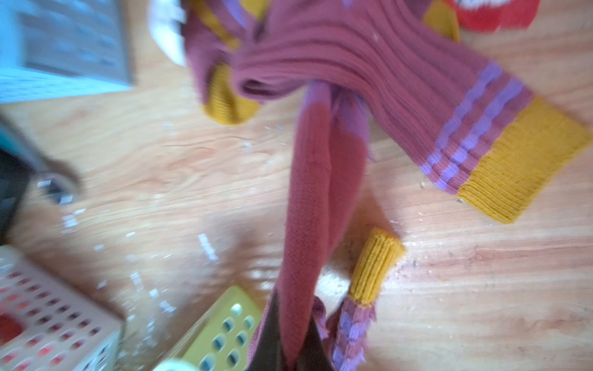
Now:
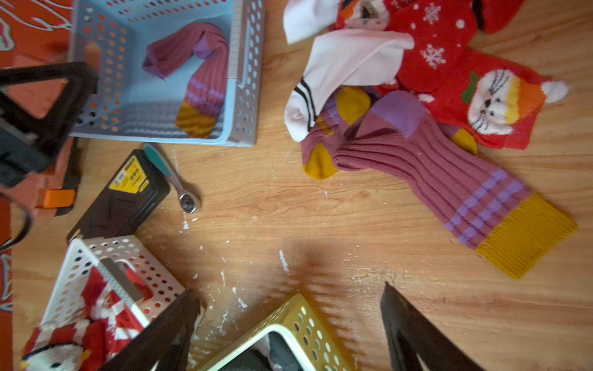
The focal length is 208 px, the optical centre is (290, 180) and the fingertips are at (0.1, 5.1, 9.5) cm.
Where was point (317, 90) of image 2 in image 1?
out of view
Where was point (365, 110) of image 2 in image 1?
out of view
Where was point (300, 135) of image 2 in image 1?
[172, 43]
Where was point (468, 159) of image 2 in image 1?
[449, 50]
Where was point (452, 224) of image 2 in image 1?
[430, 163]
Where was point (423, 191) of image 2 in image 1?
[389, 111]
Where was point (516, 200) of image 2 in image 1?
[511, 111]
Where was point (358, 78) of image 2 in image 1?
out of view
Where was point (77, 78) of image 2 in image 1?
out of view
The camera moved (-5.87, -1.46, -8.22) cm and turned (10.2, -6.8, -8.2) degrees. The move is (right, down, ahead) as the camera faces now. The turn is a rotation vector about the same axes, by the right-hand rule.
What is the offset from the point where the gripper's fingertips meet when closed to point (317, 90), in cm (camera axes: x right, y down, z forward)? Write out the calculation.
In image 1: out of view, so can't triangulate
Depth by eye ~ 21.2 cm
Right of the camera ~ 2.8 cm
Down from the camera ~ -8.6 cm
Offset = (right, down, depth) - fingertips = (2.8, -8.6, 21.2) - (0.1, 5.1, 9.5) = (2.7, -13.7, 11.7) cm
Is that point where the fingertips would close? no
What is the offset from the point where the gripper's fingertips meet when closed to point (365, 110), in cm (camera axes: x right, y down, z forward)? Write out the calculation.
In image 1: out of view, so can't triangulate
Depth by eye ~ 22.2 cm
Right of the camera ~ 8.0 cm
Down from the camera ~ -7.0 cm
Offset = (right, down, depth) - fingertips = (8.0, -7.0, 22.2) - (0.1, 5.1, 9.5) = (7.9, -12.1, 12.7) cm
Is that point where the fingertips would close? no
